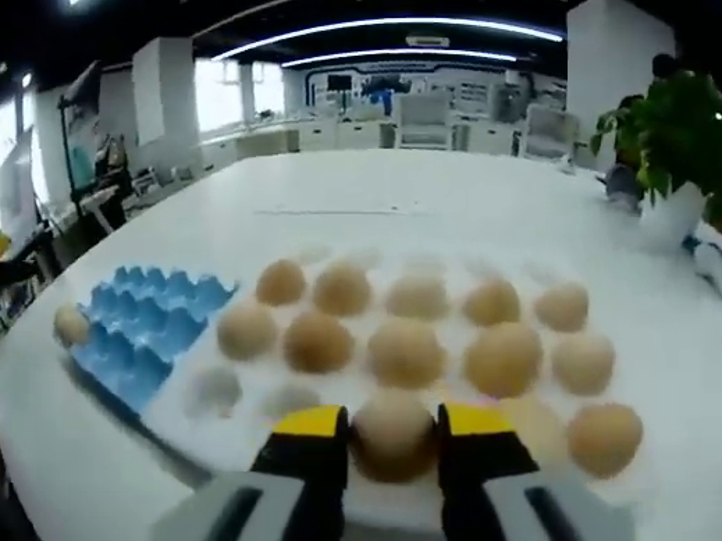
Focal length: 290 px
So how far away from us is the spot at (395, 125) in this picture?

Maybe 92.3 inches.

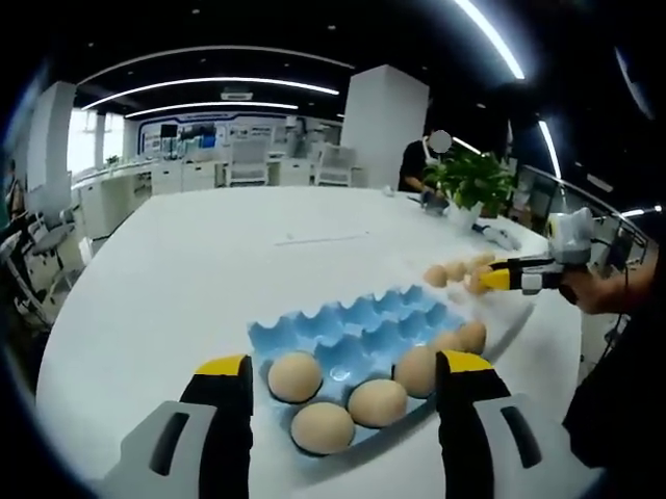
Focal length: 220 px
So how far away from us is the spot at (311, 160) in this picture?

Maybe 116.2 inches.

